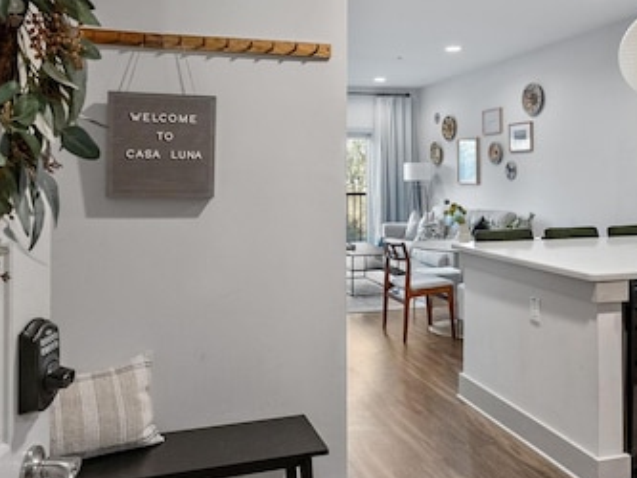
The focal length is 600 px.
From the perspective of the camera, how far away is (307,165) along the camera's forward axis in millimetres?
2245

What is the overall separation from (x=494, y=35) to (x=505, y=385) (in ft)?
13.1

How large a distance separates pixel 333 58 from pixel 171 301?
108 cm

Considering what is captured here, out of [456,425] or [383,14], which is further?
[383,14]

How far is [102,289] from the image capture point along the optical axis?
6.85ft

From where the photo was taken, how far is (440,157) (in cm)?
883

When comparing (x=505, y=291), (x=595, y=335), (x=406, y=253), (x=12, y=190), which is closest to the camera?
(x=12, y=190)

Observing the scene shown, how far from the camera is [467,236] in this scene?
4295 millimetres

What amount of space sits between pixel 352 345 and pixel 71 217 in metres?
3.29

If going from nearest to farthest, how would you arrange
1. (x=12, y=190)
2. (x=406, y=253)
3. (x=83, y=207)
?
(x=12, y=190)
(x=83, y=207)
(x=406, y=253)

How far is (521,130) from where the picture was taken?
691cm

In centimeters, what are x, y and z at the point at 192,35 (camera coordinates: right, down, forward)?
(-45, -72, 210)

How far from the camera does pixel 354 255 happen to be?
8289mm

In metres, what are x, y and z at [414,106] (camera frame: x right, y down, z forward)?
(1.54, -2.15, 9.54)

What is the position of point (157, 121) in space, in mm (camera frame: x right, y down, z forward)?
(-549, -406, 2054)

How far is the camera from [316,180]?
2255mm

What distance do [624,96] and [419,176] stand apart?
3.82 m

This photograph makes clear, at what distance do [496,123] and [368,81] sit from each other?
2.17 metres

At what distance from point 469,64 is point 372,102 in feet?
7.19

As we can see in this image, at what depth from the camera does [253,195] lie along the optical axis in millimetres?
2200

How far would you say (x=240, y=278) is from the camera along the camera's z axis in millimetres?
2210

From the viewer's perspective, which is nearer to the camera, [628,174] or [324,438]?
[324,438]

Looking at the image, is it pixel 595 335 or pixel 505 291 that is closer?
pixel 595 335
